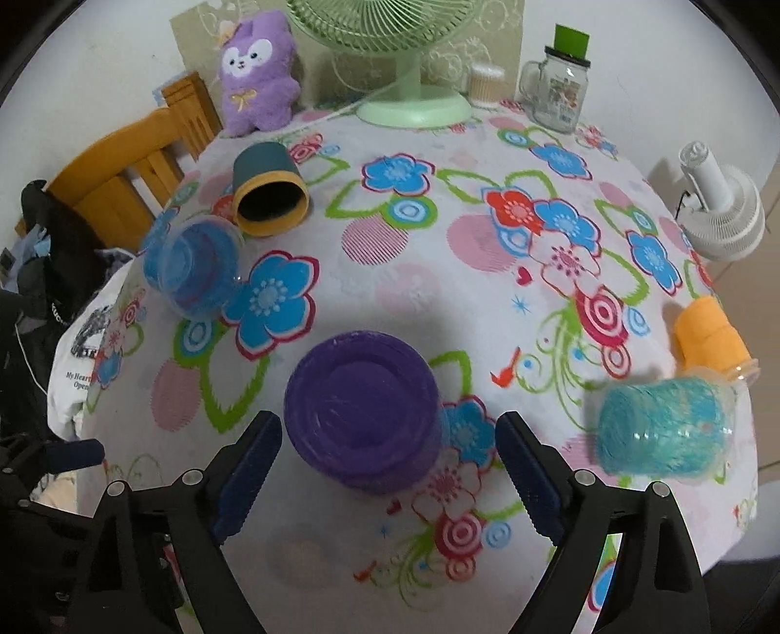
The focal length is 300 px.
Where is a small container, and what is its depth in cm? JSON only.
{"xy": [361, 399], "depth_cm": 9.6}
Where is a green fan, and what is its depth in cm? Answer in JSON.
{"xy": [407, 104], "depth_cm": 33.1}
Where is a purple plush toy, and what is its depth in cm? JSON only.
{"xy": [261, 91], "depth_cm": 30.7}
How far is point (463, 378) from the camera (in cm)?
17.9
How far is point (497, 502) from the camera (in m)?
0.143
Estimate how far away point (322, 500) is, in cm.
15.1
